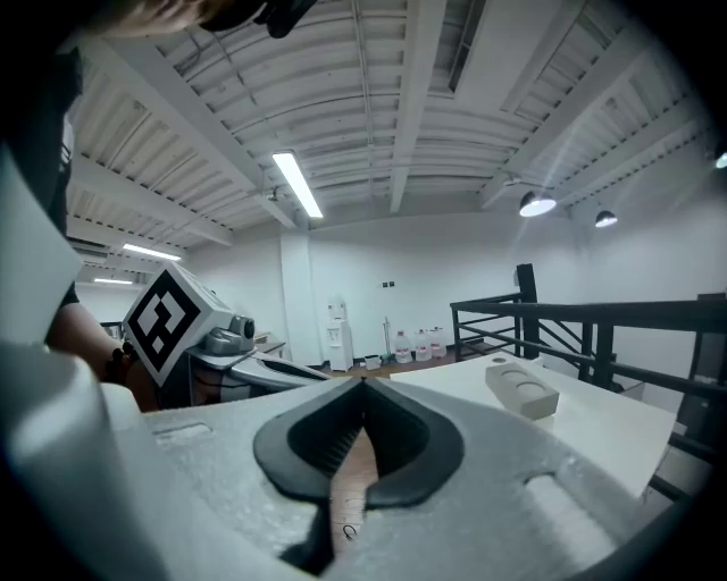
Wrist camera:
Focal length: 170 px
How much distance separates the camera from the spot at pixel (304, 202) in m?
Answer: 1.84 m
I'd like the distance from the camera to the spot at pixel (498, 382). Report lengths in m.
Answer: 0.40 m
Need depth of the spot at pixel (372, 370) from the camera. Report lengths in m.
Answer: 2.63 m
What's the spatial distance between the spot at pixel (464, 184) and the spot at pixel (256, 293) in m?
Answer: 4.41 m
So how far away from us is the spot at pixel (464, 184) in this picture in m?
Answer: 2.51 m
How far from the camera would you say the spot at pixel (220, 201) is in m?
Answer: 2.09 m
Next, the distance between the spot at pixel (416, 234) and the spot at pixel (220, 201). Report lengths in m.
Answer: 3.38 m
